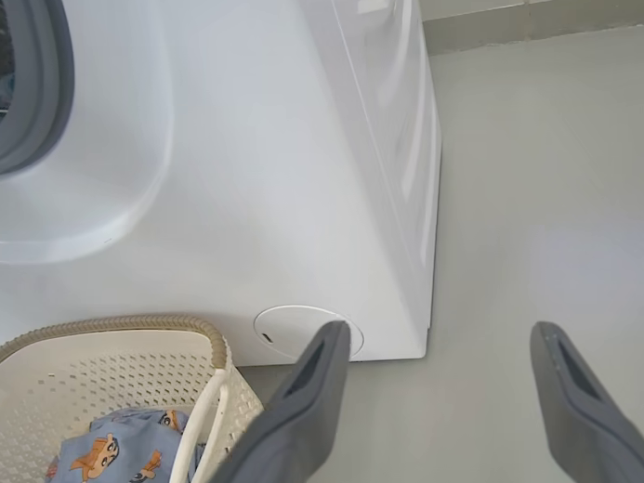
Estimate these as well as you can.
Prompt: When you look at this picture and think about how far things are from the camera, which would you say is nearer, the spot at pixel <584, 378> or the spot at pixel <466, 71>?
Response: Measured from the camera, the closer of the spot at pixel <584, 378> and the spot at pixel <466, 71> is the spot at pixel <584, 378>.

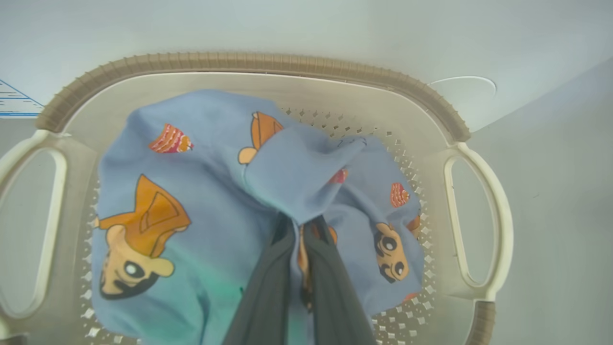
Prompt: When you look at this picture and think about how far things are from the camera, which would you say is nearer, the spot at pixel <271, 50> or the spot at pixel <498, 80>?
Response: Measured from the camera, the closer of the spot at pixel <271, 50> and the spot at pixel <498, 80> is the spot at pixel <271, 50>.

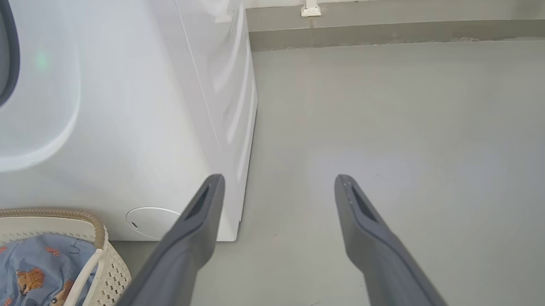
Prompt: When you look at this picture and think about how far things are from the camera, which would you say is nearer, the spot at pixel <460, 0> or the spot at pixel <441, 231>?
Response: Measured from the camera, the closer of the spot at pixel <460, 0> and the spot at pixel <441, 231> is the spot at pixel <441, 231>.

